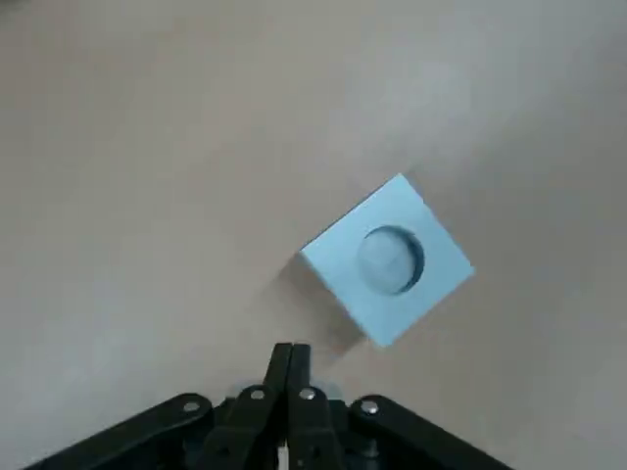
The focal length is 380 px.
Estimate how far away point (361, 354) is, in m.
0.354
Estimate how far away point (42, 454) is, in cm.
33.5
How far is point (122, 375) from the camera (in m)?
0.340
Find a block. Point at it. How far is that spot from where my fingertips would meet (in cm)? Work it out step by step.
Where the fingertips would meet: pixel (295, 363), depth ≈ 15.6 cm
Block: pixel (386, 271), depth ≈ 28.5 cm
Forward = object depth − fingertip depth = 28.5 − 15.6 = 12.9 cm
Right of the fingertips ≈ 6.2 cm
Down from the fingertips ≈ -2.7 cm
Straight-line distance = √(forward² + right² + down²) = √(12.9² + 6.2² + (-2.7)²) = 14.6 cm
